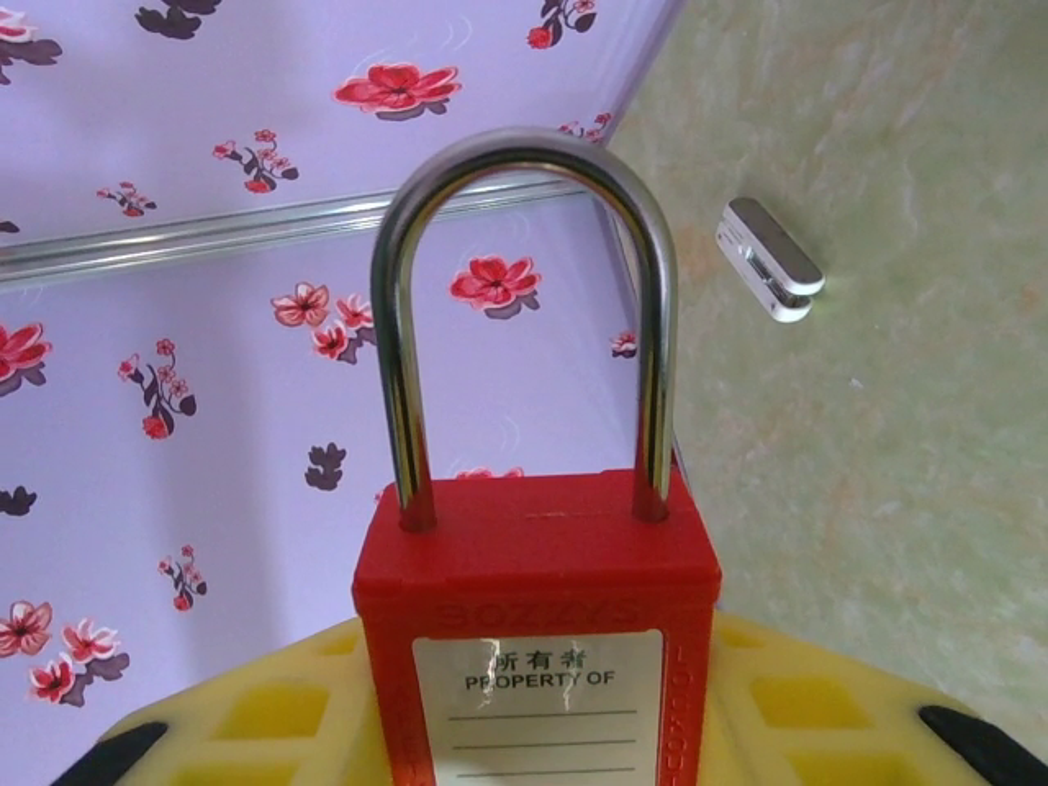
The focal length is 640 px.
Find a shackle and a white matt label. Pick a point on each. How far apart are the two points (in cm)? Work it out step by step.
Shackle: pixel (500, 151), depth ≈ 6.7 cm
White matt label: pixel (551, 711), depth ≈ 7.4 cm
Offset across the image ≈ 6.3 cm
Depth offset = 7.4 − 6.7 = 0.7 cm
Total distance = √(offset across the image² + depth offset²) = √(6.3² + 0.7²) = 6.3 cm
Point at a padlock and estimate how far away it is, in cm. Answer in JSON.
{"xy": [536, 609], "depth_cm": 6.9}
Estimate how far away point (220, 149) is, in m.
0.633
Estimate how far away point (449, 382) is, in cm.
80.1
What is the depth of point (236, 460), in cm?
74.0
